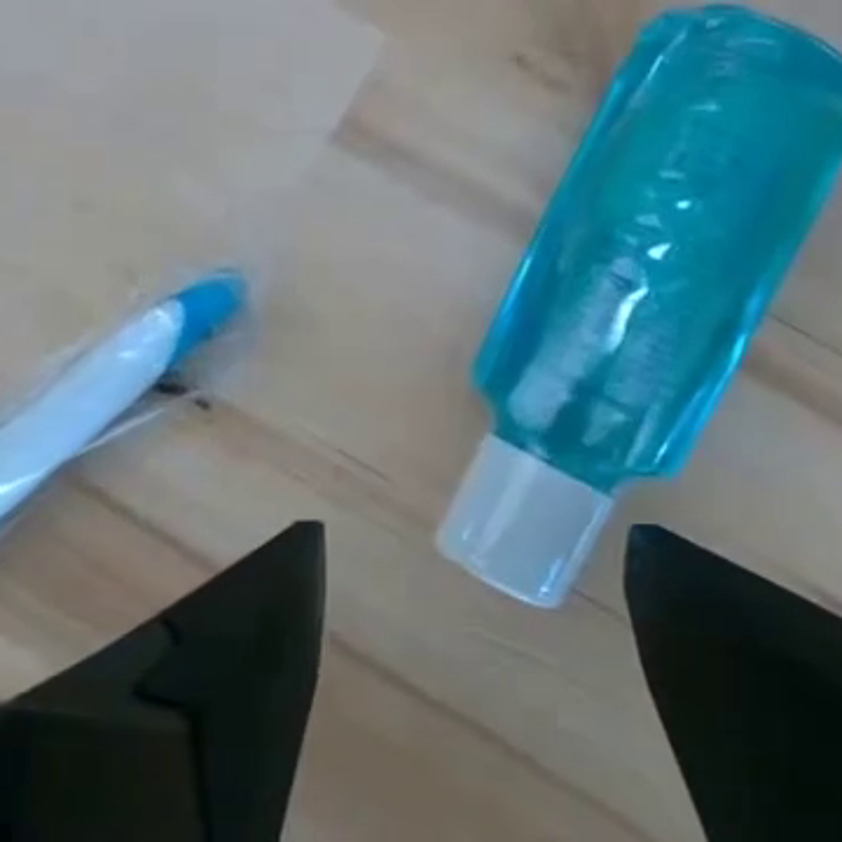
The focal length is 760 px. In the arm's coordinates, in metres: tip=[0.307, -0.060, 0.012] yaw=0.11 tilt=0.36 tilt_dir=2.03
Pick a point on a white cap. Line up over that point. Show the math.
White cap: at (527, 520)
Spot straight below the gripper: (478, 546)
Gap right in the picture ≈ 0.008 m
Gap up in the picture ≈ 0.004 m
Picture right, in the arm's axes = (cos(yaw), sin(yaw)) = (cos(0.11), sin(0.11)) = (0.994, 0.110)
Picture up, in the arm's axes = (-sin(yaw), cos(yaw)) = (-0.110, 0.994)
Move = gap right × picture right + gap up × picture up = 0.008 × (0.994, 0.110) + 0.004 × (-0.110, 0.994) = (0.008, 0.005) m
Goal = tip + move = (0.307, -0.060) + (0.008, 0.005) = (0.315, -0.055) m
Length of the move = √(0.008² + 0.005²) = 0.009 m
Lined up to begin with (within 0.02 m)? 0.009 < 0.02, so yes
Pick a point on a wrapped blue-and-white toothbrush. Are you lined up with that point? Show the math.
Wrapped blue-and-white toothbrush: at (10, 478)
Spot straight below the gripper: (478, 546)
Gap right in the picture ≈ -0.084 m
Gap up in the picture ≈ 0.007 m
Picture right, in the arm's axes = (cos(yaw), sin(yaw)) = (cos(0.11), sin(0.11)) = (0.994, 0.110)
Picture up, in the arm's axes = (-sin(yaw), cos(yaw)) = (-0.110, 0.994)
Move = gap right × picture right + gap up × picture up = -0.084 × (0.994, 0.110) + 0.007 × (-0.110, 0.994) = (-0.084, -0.002) m
Goal = tip + move = (0.307, -0.060) + (-0.084, -0.002) = (0.223, -0.062) m
Length of the move = √((-0.084)² + (-0.002)²) = 0.084 m
Lined up (within 0.02 m)? 0.084 ≥ 0.02, so no
